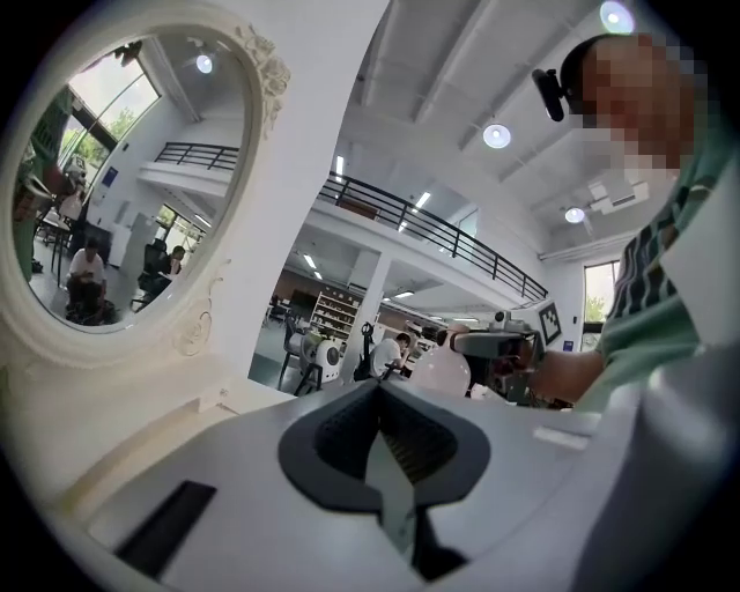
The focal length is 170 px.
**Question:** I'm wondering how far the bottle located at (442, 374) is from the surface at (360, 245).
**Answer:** 10.2 ft

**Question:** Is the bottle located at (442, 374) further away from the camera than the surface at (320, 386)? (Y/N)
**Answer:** N

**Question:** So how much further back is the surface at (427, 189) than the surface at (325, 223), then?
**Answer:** 4.9 ft

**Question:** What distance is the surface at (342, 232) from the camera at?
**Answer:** 9.8 ft

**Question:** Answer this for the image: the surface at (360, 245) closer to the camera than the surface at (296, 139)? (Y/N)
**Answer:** N

